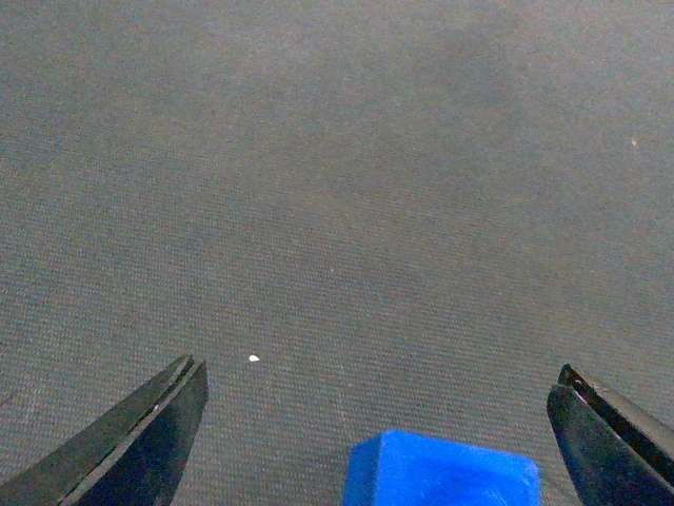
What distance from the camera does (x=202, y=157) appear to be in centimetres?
24.7

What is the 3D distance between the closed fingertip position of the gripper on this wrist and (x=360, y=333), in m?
0.104

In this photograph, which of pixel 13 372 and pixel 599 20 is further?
pixel 599 20

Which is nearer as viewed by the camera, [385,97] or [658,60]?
[385,97]

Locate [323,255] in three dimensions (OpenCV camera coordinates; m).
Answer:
(-0.012, -0.003, 0.223)

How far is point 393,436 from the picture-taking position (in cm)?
11.6

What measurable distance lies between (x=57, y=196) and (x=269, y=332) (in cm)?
13.6

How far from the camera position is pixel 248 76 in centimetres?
28.8

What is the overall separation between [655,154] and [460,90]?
0.479 ft

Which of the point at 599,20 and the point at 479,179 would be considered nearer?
the point at 479,179

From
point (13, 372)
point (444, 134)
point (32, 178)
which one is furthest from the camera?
point (444, 134)

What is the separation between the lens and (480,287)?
0.225 metres

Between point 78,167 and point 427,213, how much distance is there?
19.6cm

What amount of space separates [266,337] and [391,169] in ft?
0.424

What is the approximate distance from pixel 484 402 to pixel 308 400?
0.081 meters

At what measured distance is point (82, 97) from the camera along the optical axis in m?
0.260

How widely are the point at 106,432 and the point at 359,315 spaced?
145 mm

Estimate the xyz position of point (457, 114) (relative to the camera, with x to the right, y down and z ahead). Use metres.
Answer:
(0.078, -0.103, 0.296)

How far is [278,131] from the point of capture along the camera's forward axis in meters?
0.265

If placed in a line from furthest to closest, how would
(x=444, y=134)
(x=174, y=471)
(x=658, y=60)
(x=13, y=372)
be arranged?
(x=658, y=60), (x=444, y=134), (x=13, y=372), (x=174, y=471)

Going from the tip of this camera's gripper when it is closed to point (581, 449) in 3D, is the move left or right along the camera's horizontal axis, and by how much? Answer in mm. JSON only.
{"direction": "right", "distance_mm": 40}

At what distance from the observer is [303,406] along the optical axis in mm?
184

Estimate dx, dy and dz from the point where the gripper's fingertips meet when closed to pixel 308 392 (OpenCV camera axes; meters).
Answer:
(-0.026, 0.035, 0.087)

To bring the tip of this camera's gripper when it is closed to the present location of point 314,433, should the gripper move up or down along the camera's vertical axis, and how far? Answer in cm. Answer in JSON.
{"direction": "down", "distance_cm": 5.0}

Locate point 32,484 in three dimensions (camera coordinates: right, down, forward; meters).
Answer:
(-0.045, 0.032, 0.061)

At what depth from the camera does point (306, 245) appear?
0.738ft

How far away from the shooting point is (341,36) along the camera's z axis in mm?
327
